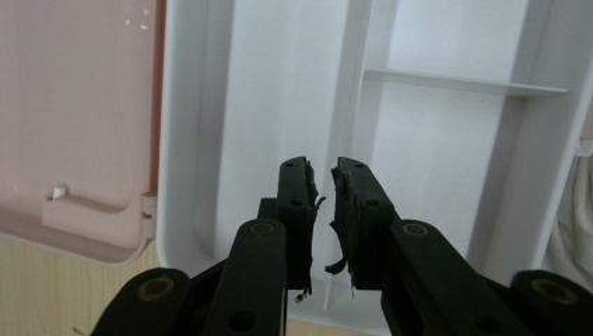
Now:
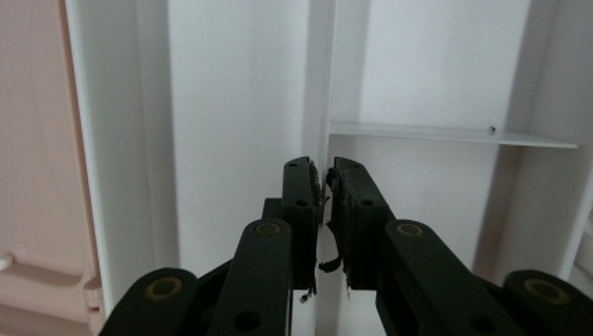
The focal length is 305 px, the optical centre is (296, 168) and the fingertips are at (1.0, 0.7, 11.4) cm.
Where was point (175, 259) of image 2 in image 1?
[214, 192]
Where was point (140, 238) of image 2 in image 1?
[189, 165]
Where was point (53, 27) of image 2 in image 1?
out of view
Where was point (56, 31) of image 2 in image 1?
out of view
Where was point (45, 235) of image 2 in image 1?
[98, 169]
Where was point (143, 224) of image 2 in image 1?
[192, 154]
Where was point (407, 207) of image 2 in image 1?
[422, 157]
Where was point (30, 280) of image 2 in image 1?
[80, 207]
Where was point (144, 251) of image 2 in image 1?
[192, 176]
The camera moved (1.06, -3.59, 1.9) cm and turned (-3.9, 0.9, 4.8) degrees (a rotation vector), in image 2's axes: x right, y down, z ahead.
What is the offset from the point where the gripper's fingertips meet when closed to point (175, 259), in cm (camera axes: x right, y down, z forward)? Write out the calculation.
Match in image 1: (214, 192)
Lens distortion: small
With the camera's turn undone = (214, 192) rotated by (3.9, -0.9, -4.8) degrees = (211, 178)
Disparity in y = 178 − 259 = -81 px
Pixels from centre = 178 − 168 = 10 px
Depth = (focal length × move down − pixels from centre × move ahead) ÷ disparity = (305 × (-3.59) − 10 × 1.9) ÷ (-81) = (-1094.95 − 19) ÷ (-81) = -1113.95 ÷ (-81) = 13.8 cm
Right of the camera = (x − centre x) × depth ÷ focal length = (175 − 296) × 13.8 ÷ 305 = -5.5 cm
Down from the camera = (y − centre y) × depth ÷ focal length = (259 − 168) × 13.8 ÷ 305 = 4.1 cm
From the fingertips = (right, down, depth) − fingertips = (-5.5, 4.1, 13.8) − (1.0, 0.7, 11.4) = (-6.5, 3.4, 2.4) cm
Would closing now pinch that exact spot? no
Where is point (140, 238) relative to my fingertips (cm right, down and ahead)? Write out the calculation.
Match in image 1: (189, 165)
Lens distortion: small
With the camera's turn undone = (189, 165) rotated by (3.9, -0.9, -4.8) degrees = (183, 153)
Disparity in y = 153 − 238 = -85 px
Pixels from centre = 153 − 168 = -15 px
Depth = (focal length × move down − pixels from centre × move ahead) ÷ disparity = (305 × (-3.59) − (-15) × 1.9) ÷ (-85) = (-1094.95 − (-28.5)) ÷ (-85) = -1066.45 ÷ (-85) = 12.5 cm
Right of the camera = (x − centre x) × depth ÷ focal length = (140 − 296) × 12.5 ÷ 305 = -6.4 cm
Down from the camera = (y − centre y) × depth ÷ focal length = (238 − 168) × 12.5 ÷ 305 = 2.9 cm
From the fingertips = (right, down, depth) − fingertips = (-6.4, 2.9, 12.5) − (1.0, 0.7, 11.4) = (-7.4, 2.2, 1.1) cm
Would closing now pinch that exact spot? no
